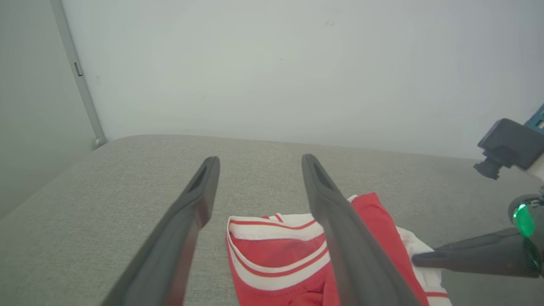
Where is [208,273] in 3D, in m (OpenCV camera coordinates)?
(-0.061, 0.127, 0.205)

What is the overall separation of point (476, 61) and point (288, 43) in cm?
51.5

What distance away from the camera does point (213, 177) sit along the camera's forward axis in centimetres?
9.2

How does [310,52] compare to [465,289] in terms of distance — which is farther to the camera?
[310,52]

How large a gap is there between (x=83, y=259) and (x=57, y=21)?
59.6 centimetres

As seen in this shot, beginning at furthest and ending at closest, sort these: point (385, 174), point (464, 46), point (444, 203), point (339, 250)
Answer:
1. point (464, 46)
2. point (385, 174)
3. point (444, 203)
4. point (339, 250)

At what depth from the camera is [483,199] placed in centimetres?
33.7

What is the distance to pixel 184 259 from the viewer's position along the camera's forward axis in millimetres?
64

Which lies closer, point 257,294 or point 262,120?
point 257,294

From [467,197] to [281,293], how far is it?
35.8cm

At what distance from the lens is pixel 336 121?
619mm

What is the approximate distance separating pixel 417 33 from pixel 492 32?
0.687 feet

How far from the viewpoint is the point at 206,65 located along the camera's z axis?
551mm

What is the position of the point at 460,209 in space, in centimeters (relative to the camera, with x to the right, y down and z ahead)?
(29.2, 9.7, 30.8)

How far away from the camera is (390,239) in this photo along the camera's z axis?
0.691ft

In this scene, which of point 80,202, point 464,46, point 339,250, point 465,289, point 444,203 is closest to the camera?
point 339,250

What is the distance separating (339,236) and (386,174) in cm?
36.8

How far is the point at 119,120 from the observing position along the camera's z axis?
632 millimetres

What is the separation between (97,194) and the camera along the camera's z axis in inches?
11.41

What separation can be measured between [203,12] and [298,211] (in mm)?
502

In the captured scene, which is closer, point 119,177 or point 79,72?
point 119,177

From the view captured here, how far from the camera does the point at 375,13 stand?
0.49m

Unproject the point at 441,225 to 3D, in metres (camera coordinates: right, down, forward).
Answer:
(0.238, 0.109, 0.279)
